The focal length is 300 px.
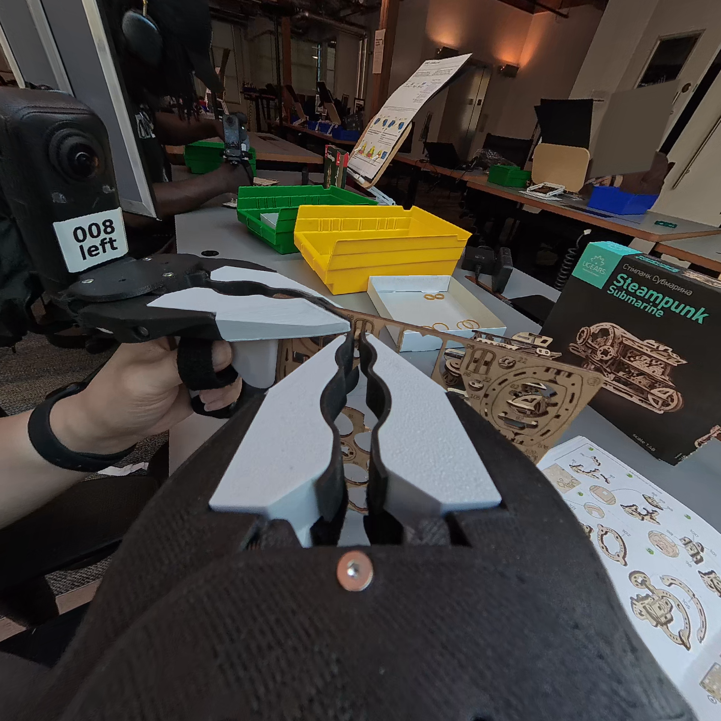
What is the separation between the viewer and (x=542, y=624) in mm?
44

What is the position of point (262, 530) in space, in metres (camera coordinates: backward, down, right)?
(-0.060, 0.034, -0.019)

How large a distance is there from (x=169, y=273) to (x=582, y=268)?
0.42 m

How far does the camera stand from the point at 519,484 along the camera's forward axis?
68 mm

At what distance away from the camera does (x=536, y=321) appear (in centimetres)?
56.5

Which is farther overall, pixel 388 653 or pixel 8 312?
pixel 8 312

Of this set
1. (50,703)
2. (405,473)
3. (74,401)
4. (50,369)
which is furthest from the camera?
(50,369)

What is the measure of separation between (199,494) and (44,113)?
0.594ft

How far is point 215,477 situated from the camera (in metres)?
0.07

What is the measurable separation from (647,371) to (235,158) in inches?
41.98

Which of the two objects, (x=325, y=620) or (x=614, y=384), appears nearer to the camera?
(x=325, y=620)

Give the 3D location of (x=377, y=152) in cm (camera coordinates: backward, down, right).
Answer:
(-103.2, -71.1, 5.8)

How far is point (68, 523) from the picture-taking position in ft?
1.02

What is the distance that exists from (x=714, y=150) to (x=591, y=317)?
15.518 ft

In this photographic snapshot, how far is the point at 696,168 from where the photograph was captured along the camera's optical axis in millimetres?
3181

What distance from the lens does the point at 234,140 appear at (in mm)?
862

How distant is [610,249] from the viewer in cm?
33.5

